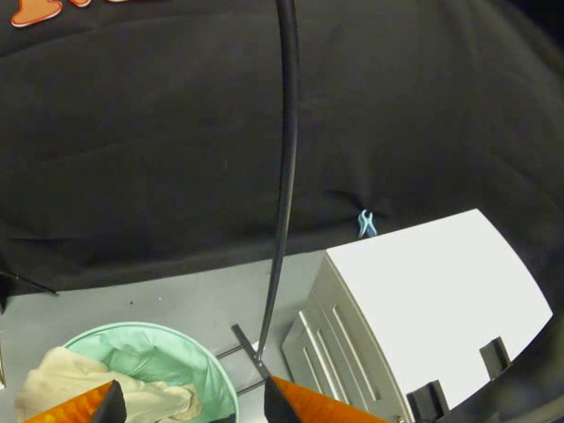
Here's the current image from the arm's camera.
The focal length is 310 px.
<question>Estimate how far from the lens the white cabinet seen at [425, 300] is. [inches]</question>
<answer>21.3</answer>
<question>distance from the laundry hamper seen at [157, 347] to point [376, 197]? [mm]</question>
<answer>1121</answer>
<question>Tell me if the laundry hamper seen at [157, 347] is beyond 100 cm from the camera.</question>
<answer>Nope</answer>
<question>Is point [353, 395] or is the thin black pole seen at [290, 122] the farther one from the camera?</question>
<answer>point [353, 395]</answer>
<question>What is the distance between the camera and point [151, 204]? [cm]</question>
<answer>89.9</answer>
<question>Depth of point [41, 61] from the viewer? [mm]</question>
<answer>450</answer>
